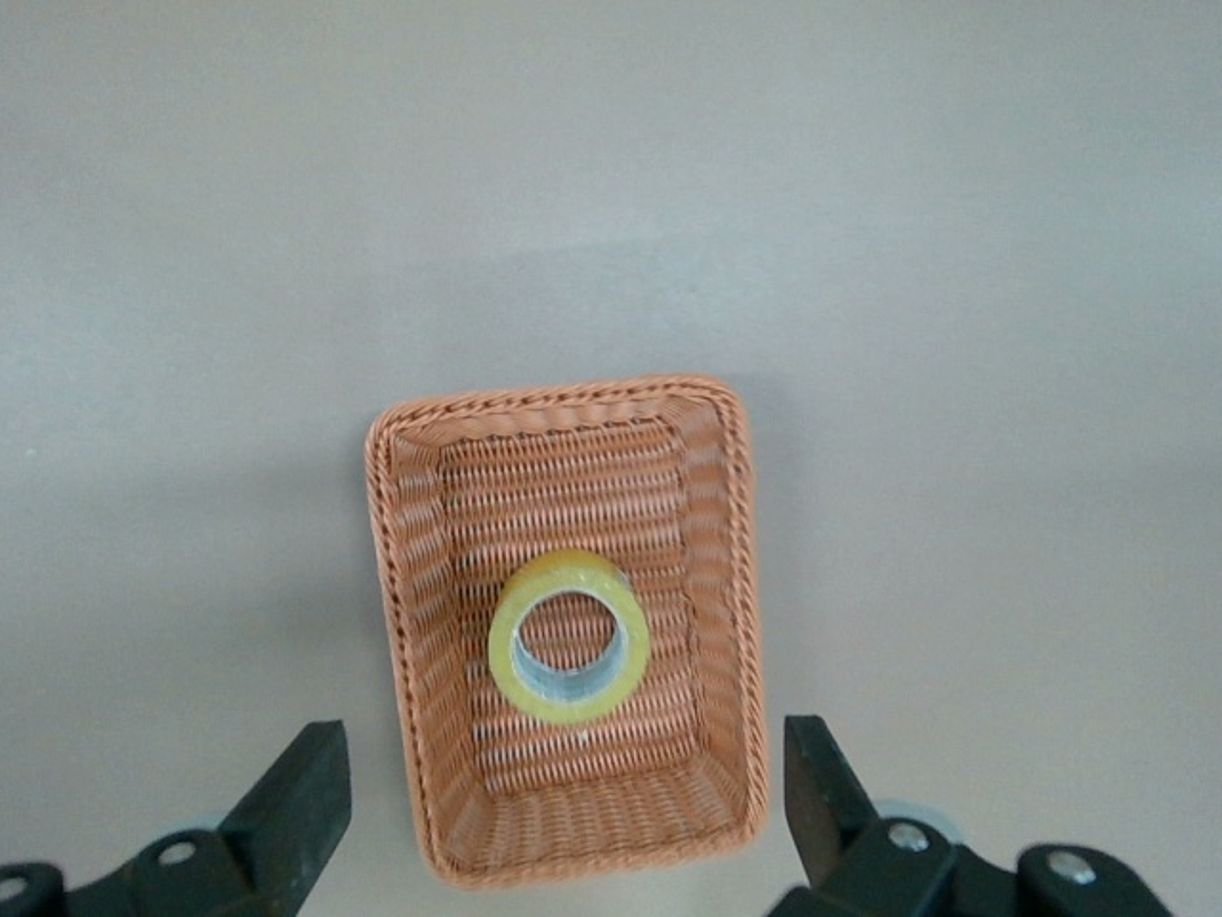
**Question:** Suppose a drawer is sized exactly for the tape. Could the basket @ (631, 472) go in it?
**Answer:** no

**Question:** Placing ten identical items end to end, which would make the longer row: ten of the tape or the basket @ (631, 472)?
**Answer:** the basket

